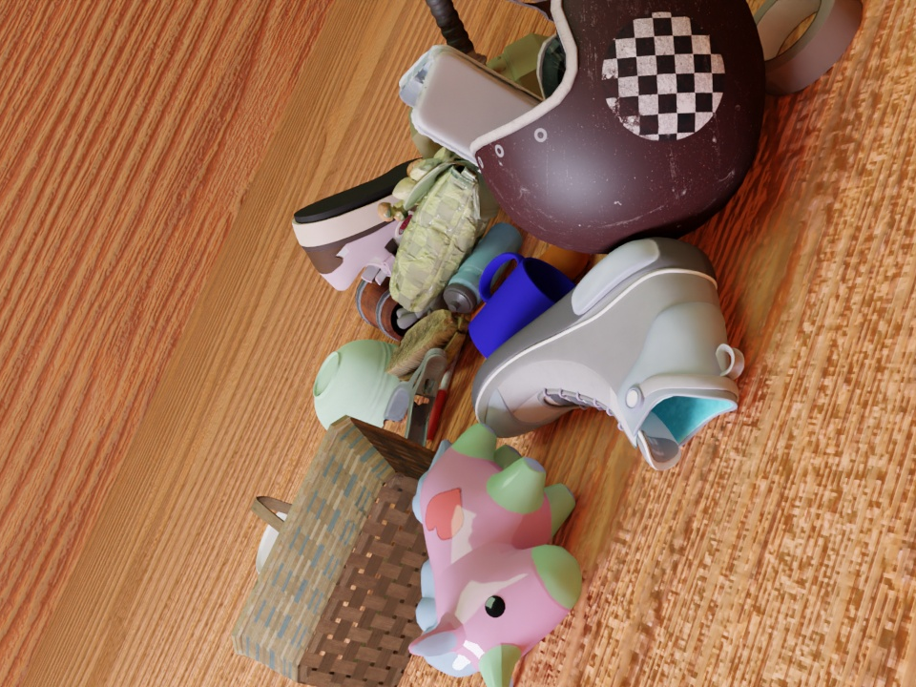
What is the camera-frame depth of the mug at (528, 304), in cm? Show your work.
Edge pixels: (474, 345), (564, 273)
True size across the line of sight ≈ 10.8 cm
Size in pixels = sqrt((564 - 474)^2 + (345 - 273)^2) = 115 px
Focal length ≈ 880 px
Depth = focal length * true size / size in pixels = 880 * 10.8 / 115 = 82.6 cm
